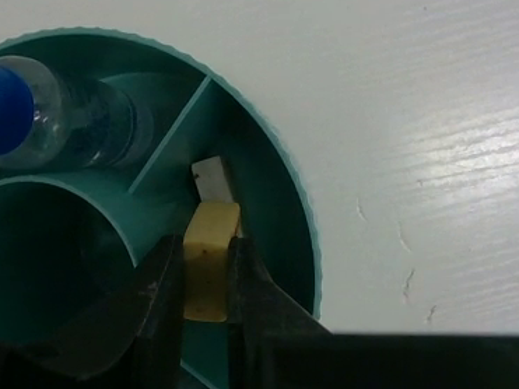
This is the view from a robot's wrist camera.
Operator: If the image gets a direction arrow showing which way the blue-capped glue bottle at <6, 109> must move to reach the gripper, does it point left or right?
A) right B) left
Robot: A) right
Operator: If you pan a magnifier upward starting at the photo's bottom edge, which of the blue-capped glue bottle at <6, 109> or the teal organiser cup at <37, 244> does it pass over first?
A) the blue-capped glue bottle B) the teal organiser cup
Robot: B) the teal organiser cup
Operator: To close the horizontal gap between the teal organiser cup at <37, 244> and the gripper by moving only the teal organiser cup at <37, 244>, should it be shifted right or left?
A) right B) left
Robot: A) right
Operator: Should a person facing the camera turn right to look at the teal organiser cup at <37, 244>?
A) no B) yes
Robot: B) yes
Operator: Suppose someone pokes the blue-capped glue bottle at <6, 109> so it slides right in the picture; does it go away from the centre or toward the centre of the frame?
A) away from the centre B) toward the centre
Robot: B) toward the centre
